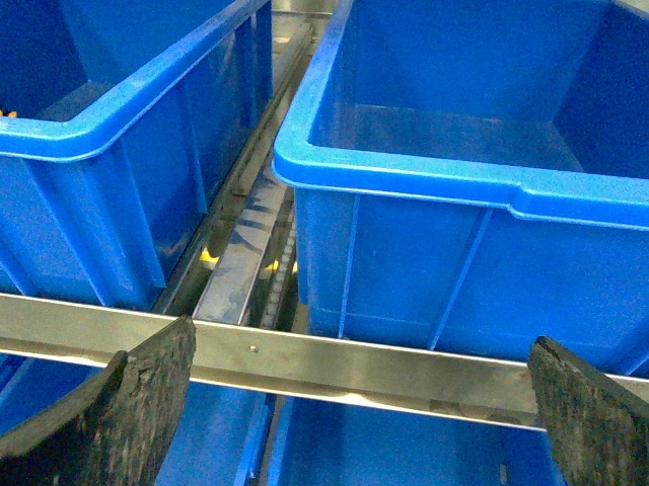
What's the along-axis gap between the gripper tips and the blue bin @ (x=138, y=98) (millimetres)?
176
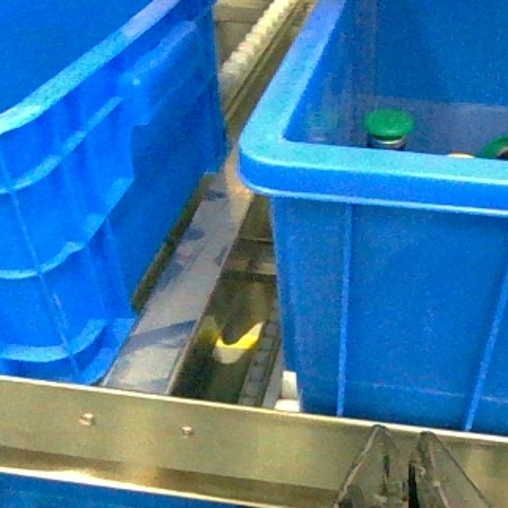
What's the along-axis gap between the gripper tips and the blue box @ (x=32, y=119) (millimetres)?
204
